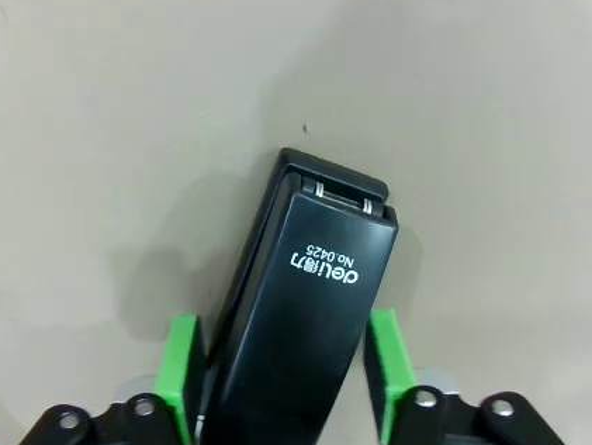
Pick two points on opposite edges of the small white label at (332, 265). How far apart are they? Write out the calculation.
Real size ≈ 1.6 cm
Endpoints: (293, 253), (358, 273)
Apparent size = sqrt((358 - 293)^2 + (273 - 253)^2) = 68 px
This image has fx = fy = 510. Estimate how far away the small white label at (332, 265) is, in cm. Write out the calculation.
Distance from the camera = focal length * real size / apparent size = 510 * 1.6 / 68 = 12.0 cm
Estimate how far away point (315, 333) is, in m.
0.117
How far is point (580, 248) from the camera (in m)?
0.153
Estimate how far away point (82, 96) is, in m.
0.136
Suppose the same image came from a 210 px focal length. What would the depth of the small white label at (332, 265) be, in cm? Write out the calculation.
Distance from the camera = focal length * real size / apparent size = 210 * 1.6 / 68 = 4.9 cm
